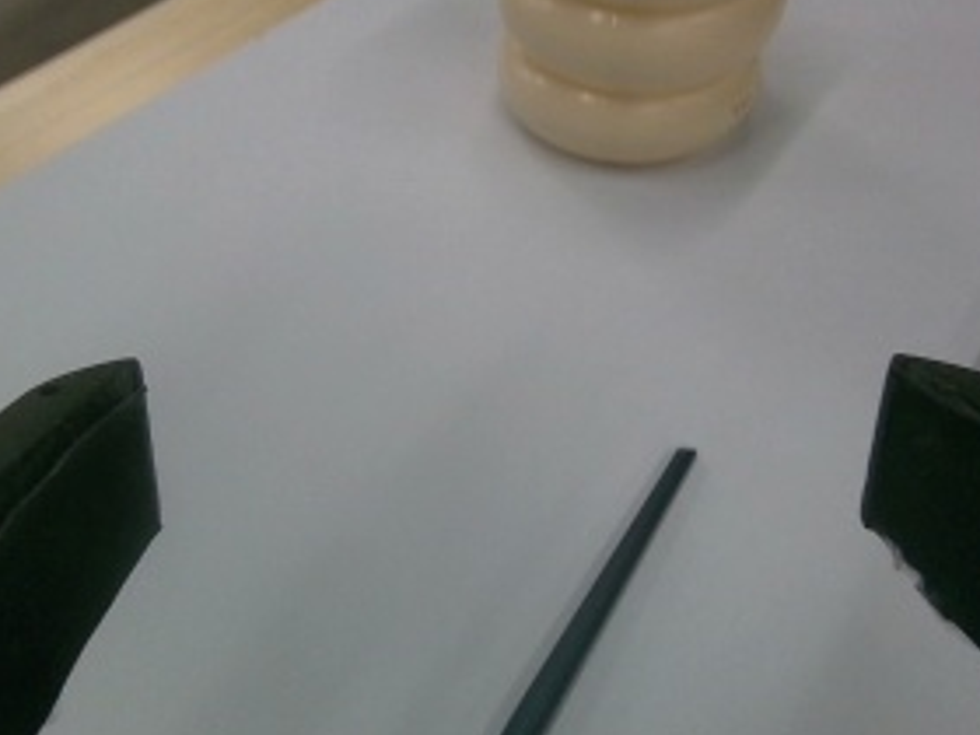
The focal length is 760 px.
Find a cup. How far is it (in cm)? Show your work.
Position in the image: (642, 40)
Edges: (505, 40), (768, 40)
Span in the image = 768 - 505 = 263 px
Real span ≈ 9.1 cm
Depth = focal length · real span / span in the image = 760 · 9.1 / 263 = 26.3 cm
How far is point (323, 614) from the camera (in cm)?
20.2
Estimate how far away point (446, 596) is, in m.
0.203
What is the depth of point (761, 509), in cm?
21.2
